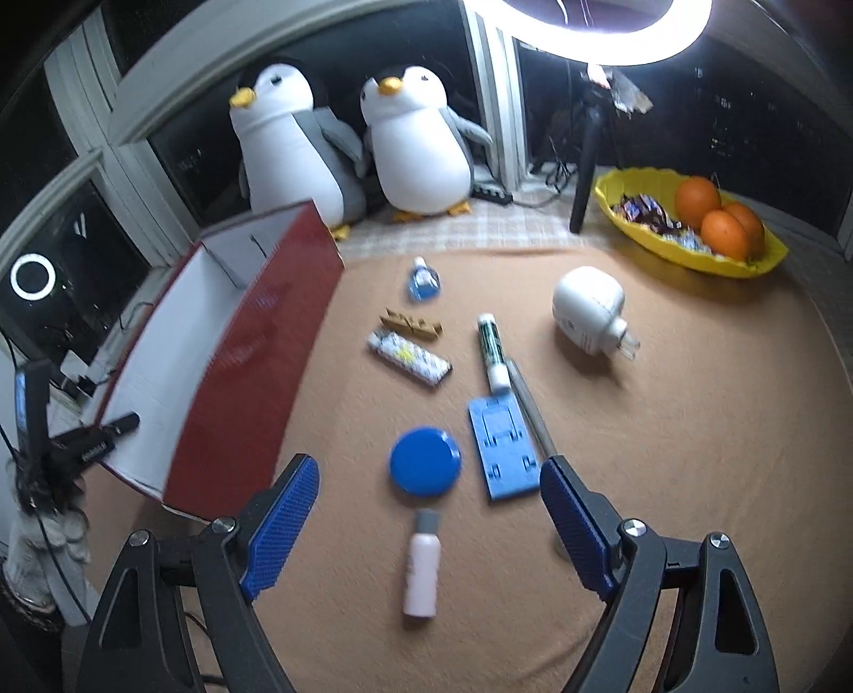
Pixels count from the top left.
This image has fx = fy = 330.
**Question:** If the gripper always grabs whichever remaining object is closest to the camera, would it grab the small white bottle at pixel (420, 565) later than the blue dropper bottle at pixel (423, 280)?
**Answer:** no

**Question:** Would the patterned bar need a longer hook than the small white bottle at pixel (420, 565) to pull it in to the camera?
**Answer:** yes

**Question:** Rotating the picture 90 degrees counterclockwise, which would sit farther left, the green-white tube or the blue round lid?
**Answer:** the green-white tube

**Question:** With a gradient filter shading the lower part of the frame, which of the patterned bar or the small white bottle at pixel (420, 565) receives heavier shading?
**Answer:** the small white bottle

